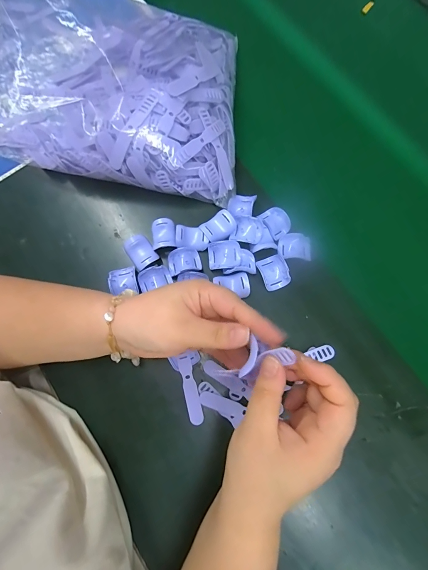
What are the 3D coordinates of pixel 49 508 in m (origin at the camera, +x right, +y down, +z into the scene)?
(-0.118, 0.160, 0.216)

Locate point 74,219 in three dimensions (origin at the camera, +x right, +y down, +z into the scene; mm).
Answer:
(-176, -83, 377)

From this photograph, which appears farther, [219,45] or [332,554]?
[219,45]

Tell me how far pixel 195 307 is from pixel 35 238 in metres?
0.252

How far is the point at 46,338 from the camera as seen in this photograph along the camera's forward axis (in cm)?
25.9

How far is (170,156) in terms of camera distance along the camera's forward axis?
33.1cm

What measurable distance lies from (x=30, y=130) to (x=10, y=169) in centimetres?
5.8

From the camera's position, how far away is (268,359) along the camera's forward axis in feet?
0.720

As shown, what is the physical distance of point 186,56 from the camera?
1.238 ft

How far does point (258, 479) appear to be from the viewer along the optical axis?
0.687ft

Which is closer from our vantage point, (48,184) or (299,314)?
(299,314)

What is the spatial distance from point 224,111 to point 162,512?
454mm

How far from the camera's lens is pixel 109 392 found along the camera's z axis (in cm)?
33.4

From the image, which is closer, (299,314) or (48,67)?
(299,314)

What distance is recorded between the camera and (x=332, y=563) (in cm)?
29.5

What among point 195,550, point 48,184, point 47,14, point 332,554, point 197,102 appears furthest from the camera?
point 47,14

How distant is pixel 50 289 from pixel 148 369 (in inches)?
5.32

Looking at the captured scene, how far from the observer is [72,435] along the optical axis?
0.939 feet

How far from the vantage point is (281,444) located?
20.6 cm

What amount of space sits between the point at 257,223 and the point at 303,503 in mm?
294

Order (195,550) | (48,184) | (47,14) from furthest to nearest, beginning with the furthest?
(47,14) > (48,184) > (195,550)

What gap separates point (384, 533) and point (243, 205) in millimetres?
368

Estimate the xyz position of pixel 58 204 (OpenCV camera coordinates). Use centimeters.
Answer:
(-20.2, -10.5, 38.7)
